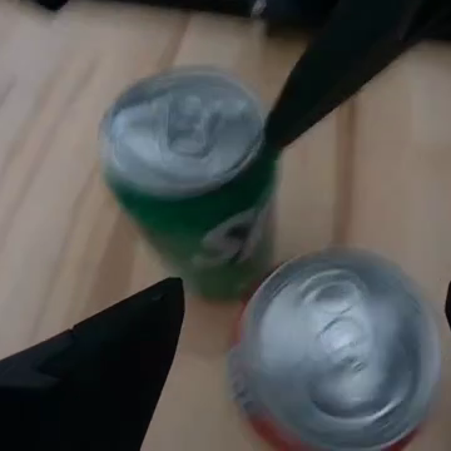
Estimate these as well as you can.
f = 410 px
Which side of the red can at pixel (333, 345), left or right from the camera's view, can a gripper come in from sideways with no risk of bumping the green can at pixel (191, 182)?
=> Right
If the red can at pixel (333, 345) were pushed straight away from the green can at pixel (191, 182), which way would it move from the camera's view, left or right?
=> Right
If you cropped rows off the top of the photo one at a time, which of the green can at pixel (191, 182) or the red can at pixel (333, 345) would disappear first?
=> The green can
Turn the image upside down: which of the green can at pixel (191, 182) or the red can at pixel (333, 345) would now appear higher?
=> The red can
